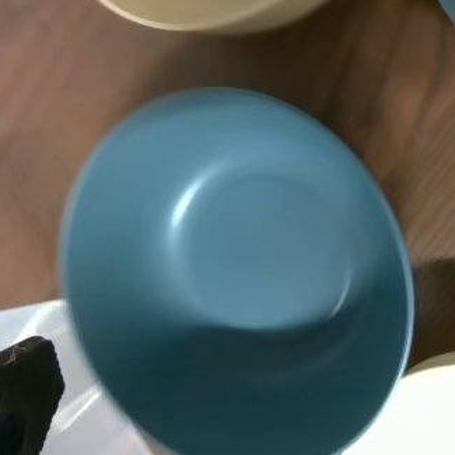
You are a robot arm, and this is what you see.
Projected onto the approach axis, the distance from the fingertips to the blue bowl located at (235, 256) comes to 0.152m.
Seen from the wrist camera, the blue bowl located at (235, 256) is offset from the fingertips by 0.020m left.
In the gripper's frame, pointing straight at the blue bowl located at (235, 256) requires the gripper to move down.
